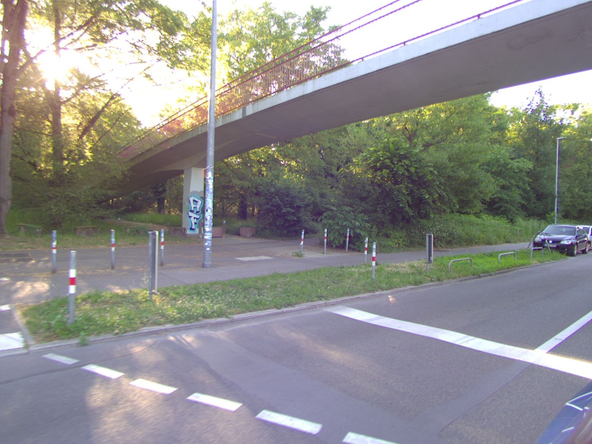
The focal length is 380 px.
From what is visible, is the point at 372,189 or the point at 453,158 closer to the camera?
the point at 372,189

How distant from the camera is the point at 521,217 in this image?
3077cm

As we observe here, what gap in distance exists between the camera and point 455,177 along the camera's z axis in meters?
17.9

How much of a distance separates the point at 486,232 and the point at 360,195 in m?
10.8

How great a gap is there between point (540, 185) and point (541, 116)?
1091cm

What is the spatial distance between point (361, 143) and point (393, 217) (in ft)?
19.3

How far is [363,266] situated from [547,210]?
1277 inches

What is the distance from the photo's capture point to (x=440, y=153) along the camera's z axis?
18.7 metres

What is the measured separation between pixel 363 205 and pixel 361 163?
2850mm

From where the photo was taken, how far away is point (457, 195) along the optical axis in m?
18.5

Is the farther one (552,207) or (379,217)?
(552,207)

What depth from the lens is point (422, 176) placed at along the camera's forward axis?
1742 cm

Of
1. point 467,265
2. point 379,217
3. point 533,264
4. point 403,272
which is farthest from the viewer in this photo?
point 379,217

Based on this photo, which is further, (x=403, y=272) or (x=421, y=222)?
(x=421, y=222)

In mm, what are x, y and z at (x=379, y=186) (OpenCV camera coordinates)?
(4075, -1602, 17921)

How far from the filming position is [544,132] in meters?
40.3

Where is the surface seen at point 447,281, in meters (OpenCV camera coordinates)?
(3.88, 1.43, 9.71)

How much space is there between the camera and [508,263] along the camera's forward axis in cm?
1277

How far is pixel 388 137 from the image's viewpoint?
61.3 ft

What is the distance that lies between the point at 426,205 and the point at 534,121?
104 feet

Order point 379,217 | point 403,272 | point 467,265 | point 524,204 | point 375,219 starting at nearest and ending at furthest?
point 403,272
point 467,265
point 379,217
point 375,219
point 524,204

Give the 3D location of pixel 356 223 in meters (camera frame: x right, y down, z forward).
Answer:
(2.71, 0.07, 15.98)

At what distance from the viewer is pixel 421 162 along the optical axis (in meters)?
18.0
